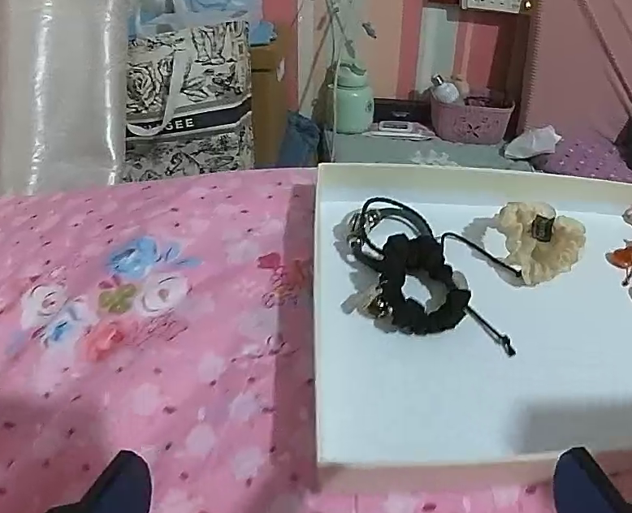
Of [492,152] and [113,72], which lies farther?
[492,152]

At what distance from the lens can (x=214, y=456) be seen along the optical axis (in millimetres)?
228

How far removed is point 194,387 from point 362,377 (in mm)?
91

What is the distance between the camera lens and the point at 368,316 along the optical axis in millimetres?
297

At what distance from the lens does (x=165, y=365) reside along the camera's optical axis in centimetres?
26.5

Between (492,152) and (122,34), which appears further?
(492,152)

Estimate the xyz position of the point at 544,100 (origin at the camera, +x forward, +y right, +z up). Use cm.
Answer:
(104.7, 52.1, 37.8)

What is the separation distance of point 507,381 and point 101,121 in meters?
0.580

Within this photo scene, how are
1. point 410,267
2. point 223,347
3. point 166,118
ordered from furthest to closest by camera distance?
point 166,118 → point 410,267 → point 223,347

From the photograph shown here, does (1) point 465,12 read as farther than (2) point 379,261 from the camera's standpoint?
Yes

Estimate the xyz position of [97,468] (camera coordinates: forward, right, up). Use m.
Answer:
(0.214, -0.110, -0.100)

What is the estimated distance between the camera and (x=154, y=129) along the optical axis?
29.22 inches

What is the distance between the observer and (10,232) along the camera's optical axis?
0.370 meters

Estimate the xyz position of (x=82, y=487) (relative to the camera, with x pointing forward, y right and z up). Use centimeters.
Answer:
(20.6, -11.6, -10.8)

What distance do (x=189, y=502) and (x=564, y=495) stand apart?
17.5cm

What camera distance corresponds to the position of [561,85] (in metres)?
1.024

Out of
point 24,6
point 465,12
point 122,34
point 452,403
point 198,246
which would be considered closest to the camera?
point 452,403

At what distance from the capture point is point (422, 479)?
0.199 m

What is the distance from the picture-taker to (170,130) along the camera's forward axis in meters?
0.790

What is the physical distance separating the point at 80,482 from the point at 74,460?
0.042 feet

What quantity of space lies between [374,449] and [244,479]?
66mm

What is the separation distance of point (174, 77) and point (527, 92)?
0.783 metres

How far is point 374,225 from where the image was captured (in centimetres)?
35.7
